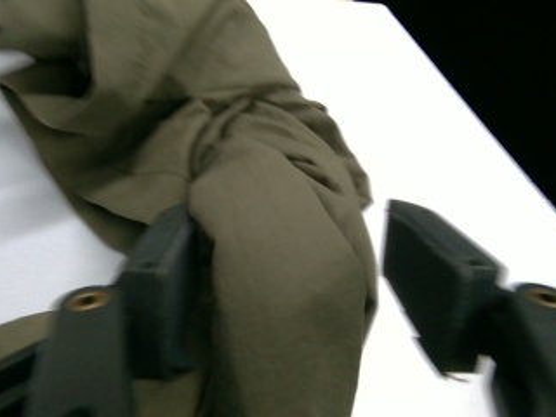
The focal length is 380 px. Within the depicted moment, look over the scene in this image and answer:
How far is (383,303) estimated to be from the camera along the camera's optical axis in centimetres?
21.2

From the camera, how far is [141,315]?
6.6cm

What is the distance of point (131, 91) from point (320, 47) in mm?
239

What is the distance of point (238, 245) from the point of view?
0.072 m

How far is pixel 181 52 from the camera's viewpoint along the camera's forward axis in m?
0.135

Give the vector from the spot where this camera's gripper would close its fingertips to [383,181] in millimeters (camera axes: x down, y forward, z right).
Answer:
(-26, 154, 70)

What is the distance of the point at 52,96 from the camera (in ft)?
0.375

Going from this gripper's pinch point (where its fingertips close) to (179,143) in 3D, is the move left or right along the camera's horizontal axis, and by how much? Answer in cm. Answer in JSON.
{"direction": "left", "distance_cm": 3.6}

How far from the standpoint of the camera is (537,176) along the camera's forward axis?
1027 mm

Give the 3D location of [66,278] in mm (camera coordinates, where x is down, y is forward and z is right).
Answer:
(27, 137, -80)

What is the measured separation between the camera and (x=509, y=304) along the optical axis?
0.222ft

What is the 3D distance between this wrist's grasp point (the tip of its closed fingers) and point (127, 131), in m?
0.071

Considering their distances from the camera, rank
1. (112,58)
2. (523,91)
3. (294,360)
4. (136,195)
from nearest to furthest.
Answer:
1. (294,360)
2. (112,58)
3. (136,195)
4. (523,91)

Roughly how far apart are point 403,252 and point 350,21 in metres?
0.348

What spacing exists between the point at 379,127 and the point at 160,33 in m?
0.213

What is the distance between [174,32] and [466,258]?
11.8 centimetres

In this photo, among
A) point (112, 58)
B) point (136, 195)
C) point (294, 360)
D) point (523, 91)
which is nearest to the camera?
point (294, 360)

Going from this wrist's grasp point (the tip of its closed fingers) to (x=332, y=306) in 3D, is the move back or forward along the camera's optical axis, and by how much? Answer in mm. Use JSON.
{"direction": "back", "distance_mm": 46}

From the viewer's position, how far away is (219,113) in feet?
0.484

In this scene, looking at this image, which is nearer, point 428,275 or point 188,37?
point 428,275

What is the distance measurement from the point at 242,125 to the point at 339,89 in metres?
0.187

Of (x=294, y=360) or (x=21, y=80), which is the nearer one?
(x=294, y=360)

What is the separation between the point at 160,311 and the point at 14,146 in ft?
0.424

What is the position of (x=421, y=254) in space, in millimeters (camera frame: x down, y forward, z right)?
(10, 83, 31)

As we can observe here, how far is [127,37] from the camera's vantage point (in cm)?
10.6

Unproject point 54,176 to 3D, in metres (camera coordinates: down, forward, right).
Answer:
(-0.013, 0.148, -0.091)

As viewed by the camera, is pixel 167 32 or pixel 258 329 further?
pixel 167 32
